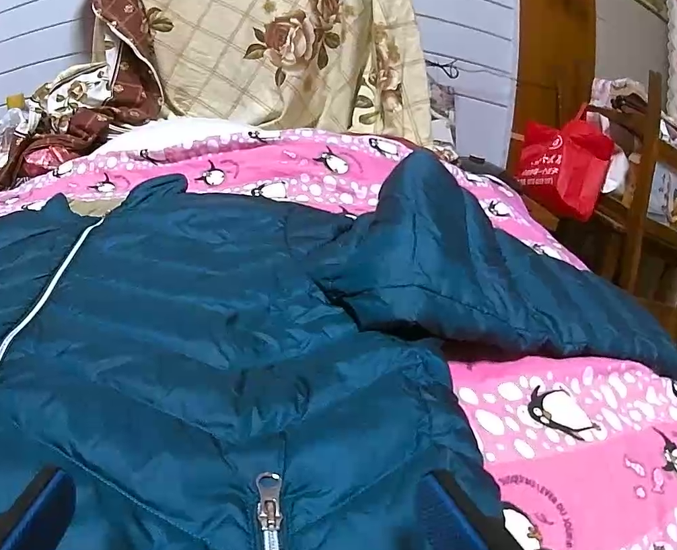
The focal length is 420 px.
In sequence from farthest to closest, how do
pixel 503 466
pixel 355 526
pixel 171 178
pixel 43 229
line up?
pixel 171 178
pixel 43 229
pixel 503 466
pixel 355 526

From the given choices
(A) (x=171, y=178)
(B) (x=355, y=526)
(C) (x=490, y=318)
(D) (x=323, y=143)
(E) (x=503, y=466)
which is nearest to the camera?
(B) (x=355, y=526)

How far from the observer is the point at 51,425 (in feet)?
0.485

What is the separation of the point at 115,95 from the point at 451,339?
41.89 inches

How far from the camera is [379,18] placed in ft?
2.940

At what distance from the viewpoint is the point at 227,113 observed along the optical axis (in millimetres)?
1056

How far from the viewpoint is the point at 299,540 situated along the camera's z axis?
133 millimetres

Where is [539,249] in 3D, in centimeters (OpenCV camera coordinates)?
(27.6, -4.5, 51.6)

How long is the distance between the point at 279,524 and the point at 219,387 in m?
0.083

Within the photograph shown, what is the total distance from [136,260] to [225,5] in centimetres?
94.6

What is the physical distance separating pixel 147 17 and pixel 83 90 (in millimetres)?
273

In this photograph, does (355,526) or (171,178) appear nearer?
(355,526)

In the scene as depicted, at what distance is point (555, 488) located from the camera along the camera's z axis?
0.186 meters

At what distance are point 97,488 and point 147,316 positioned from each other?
139 mm

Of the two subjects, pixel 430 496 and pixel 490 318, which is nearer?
pixel 430 496

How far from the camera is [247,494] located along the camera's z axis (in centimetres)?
14.9

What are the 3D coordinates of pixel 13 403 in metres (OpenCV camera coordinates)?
(-0.167, 0.061, 0.156)

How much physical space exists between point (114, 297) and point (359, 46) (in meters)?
0.982

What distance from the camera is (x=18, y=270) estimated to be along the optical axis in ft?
0.992

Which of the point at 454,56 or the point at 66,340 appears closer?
the point at 66,340

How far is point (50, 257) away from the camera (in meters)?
0.328

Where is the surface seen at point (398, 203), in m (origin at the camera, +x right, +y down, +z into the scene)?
(0.048, -0.056, 0.318)

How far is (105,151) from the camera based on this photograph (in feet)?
2.171
